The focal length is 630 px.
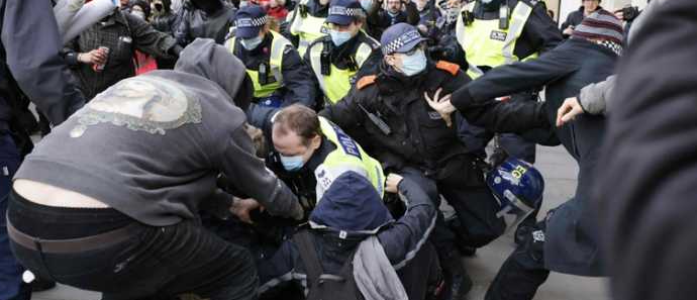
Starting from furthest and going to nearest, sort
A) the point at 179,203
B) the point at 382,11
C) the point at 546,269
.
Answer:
the point at 382,11, the point at 546,269, the point at 179,203

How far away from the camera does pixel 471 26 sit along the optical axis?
5.86 metres

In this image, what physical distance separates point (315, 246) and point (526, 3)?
345 centimetres

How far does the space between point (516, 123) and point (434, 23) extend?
21.8 feet

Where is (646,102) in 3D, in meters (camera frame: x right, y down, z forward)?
(0.32, -0.05, 0.70)

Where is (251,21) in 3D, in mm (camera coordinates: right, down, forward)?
(-753, -990, 4835)

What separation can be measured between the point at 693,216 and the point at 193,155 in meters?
1.78

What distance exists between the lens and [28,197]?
1.99 metres

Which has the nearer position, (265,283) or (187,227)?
(187,227)

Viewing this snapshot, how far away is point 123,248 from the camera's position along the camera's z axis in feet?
6.65

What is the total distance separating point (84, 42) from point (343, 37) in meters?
1.88

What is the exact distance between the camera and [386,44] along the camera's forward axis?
12.1 feet

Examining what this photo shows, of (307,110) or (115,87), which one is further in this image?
(307,110)

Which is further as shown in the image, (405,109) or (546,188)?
(546,188)

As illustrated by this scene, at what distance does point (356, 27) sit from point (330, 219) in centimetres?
252

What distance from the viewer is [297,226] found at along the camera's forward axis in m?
3.16

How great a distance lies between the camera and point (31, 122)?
2.60 m

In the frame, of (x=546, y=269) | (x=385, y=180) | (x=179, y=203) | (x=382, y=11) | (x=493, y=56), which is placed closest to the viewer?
(x=179, y=203)

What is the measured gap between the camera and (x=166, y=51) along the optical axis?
166 inches

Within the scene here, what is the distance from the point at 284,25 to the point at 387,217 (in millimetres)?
5456

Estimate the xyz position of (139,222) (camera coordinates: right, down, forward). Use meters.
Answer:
(-0.68, 0.24, 2.05)

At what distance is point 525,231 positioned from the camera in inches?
163

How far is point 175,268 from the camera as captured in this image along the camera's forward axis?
2208mm
